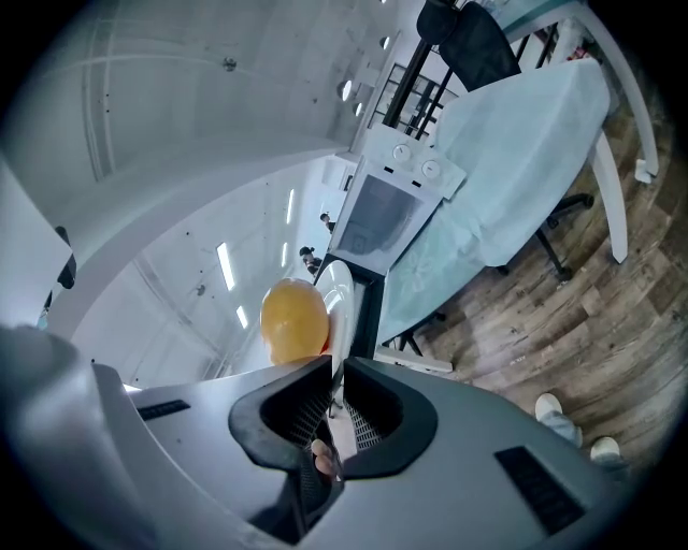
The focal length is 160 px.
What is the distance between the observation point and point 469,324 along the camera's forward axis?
0.77m

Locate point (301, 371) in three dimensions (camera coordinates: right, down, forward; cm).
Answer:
(-2.4, 5.4, 8.4)

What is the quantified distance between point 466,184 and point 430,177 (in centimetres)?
7.9

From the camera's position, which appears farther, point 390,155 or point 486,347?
point 486,347

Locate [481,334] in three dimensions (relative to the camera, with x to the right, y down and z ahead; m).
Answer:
(0.712, 0.304, 0.671)

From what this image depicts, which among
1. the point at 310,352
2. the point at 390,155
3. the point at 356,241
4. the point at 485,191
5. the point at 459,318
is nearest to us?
the point at 310,352

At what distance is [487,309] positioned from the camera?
0.69 m

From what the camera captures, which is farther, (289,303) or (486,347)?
(486,347)

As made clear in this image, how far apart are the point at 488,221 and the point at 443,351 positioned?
95.7 centimetres

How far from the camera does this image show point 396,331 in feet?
1.58

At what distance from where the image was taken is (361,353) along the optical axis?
0.38m

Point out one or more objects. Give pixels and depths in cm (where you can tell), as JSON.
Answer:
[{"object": "plate", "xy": [340, 297]}, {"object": "food", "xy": [294, 317], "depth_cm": 12.4}]

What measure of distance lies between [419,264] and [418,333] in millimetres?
1019

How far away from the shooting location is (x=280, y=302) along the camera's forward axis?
126mm

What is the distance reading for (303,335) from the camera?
0.12 m

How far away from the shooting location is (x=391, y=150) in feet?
0.86

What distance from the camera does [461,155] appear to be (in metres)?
0.29

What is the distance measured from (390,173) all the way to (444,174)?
11.3 cm
